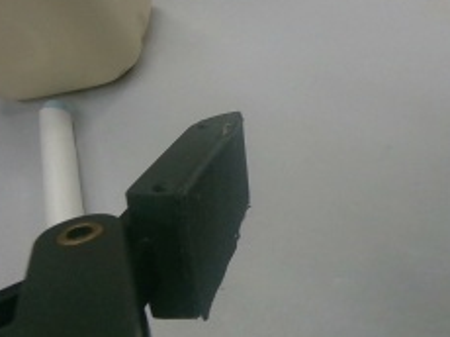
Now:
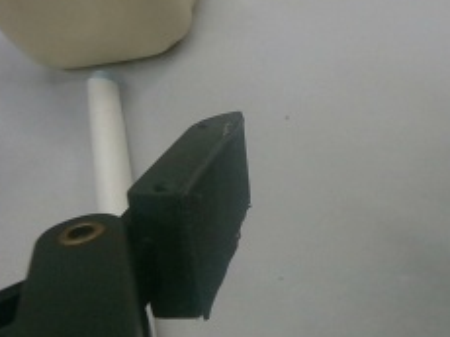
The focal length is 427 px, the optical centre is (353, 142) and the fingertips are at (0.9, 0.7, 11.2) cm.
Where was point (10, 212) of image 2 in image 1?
out of view
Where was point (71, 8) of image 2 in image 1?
[18, 43]
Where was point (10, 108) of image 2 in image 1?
out of view
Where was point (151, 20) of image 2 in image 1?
[99, 50]
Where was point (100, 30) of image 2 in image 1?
[49, 62]
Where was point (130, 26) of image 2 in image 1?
[78, 57]
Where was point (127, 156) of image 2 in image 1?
[79, 186]
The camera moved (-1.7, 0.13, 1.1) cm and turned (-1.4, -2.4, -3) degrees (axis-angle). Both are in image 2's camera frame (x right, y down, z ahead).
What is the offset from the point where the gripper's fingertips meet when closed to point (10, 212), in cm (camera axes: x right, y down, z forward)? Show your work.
Match in image 1: out of view, so can't triangulate
Depth: about 16.9 cm
Right of the camera = (x - centre x) * depth / focal length = (10 - 353) * 16.9 / 427 = -13.6 cm
Down from the camera = (y - centre y) * depth / focal length = (212 - 142) * 16.9 / 427 = 2.8 cm
Offset = (right, down, depth) - fingertips = (-13.6, 2.8, 16.9) - (0.9, 0.7, 11.2) = (-14.5, 2.1, 5.7) cm
If I closed now, would that point be between the fingertips? no
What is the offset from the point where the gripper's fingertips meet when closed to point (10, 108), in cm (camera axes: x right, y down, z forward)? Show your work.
Match in image 1: out of view, so can't triangulate
Depth: about 20.2 cm
Right of the camera: about -16.4 cm
Down from the camera: about -1.6 cm
Offset = (right, down, depth) - fingertips = (-16.4, -1.6, 20.2) - (0.9, 0.7, 11.2) = (-17.3, -2.3, 9.0) cm
If I closed now, would that point be between the fingertips? no
